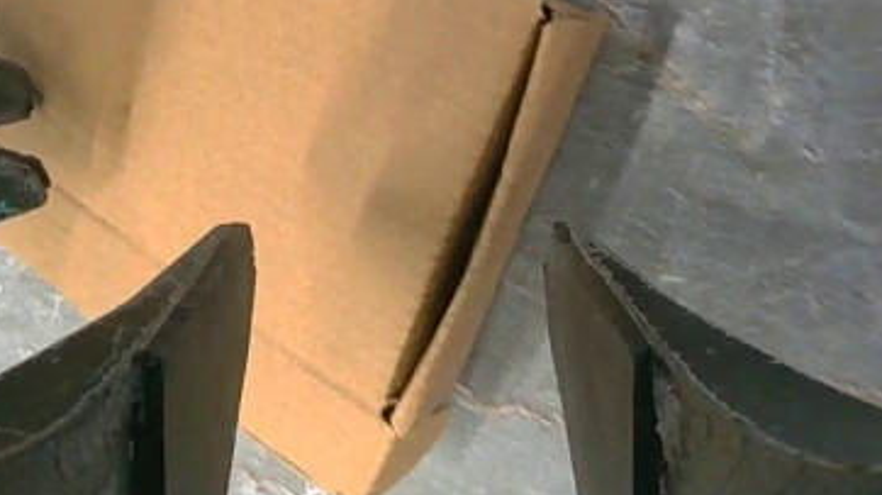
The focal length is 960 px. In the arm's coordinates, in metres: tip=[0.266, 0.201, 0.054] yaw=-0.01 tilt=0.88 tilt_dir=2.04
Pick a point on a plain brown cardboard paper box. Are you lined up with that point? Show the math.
Plain brown cardboard paper box: at (244, 49)
Spot straight below the gripper: (435, 228)
Offset right in the image: about -0.038 m
Offset up in the image: about 0.030 m
Image right, in the arm's axes = (cos(yaw), sin(yaw)) = (cos(-0.01), sin(-0.01)) = (1.000, -0.010)
Image up, in the arm's axes = (-sin(yaw), cos(yaw)) = (0.010, 1.000)
Move = offset right * image right + offset up * image up = -0.038 * (1.000, -0.010) + 0.030 * (0.010, 1.000) = (-0.038, 0.030) m
Goal = tip + move = (0.266, 0.201) + (-0.038, 0.030) = (0.228, 0.231) m
Distance to move = sqrt((-0.038)^2 + 0.030^2) = 0.048 m
Lined up (within 0.02 m)? 0.048 >= 0.02, so no
